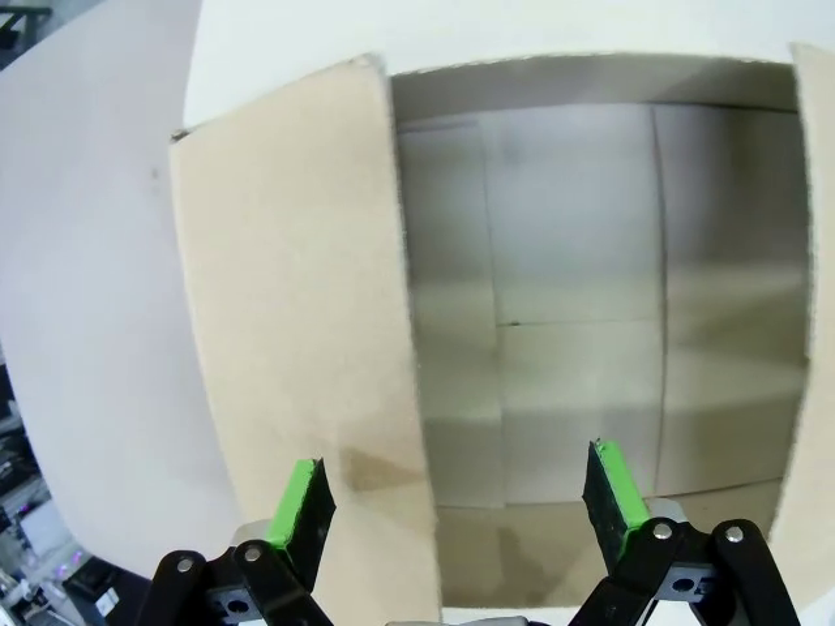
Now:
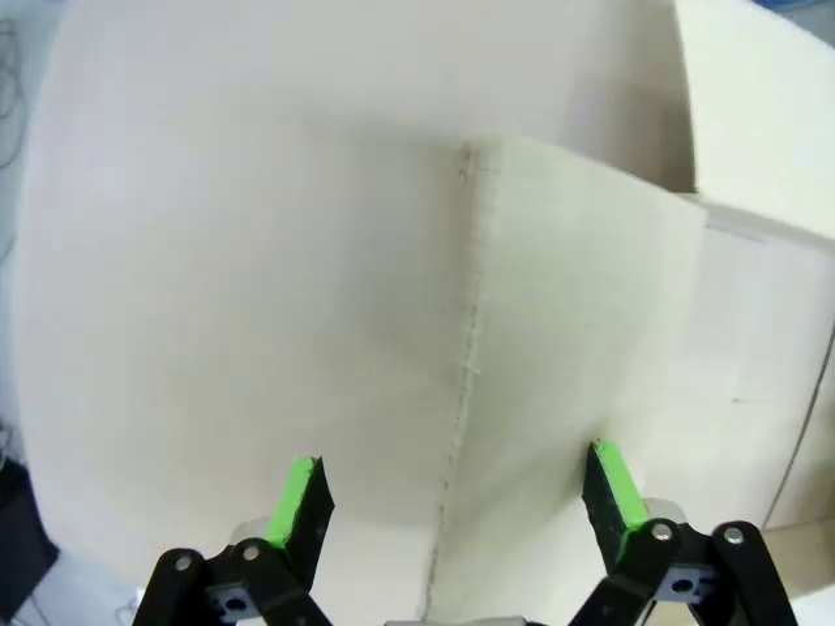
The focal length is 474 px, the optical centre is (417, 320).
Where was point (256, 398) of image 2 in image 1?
[117, 395]
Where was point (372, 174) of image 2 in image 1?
[117, 216]
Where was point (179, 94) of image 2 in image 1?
[33, 208]
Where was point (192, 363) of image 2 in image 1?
[83, 380]
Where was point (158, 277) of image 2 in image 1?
[54, 327]
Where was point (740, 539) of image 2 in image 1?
on the gripper
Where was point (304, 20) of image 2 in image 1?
[68, 132]
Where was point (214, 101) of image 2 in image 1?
[46, 205]
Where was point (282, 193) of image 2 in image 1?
[85, 249]
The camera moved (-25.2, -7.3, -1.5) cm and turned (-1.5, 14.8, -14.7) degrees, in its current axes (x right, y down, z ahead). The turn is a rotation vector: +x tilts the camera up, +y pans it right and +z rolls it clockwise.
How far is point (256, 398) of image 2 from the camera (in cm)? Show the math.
Match in image 1: (117, 395)
Lens distortion: too large to triangulate
Estimated depth ≈ 29.4 cm
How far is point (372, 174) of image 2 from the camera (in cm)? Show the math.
Match in image 1: (117, 216)
Lens distortion: too large to triangulate
Estimated depth ≈ 25.9 cm
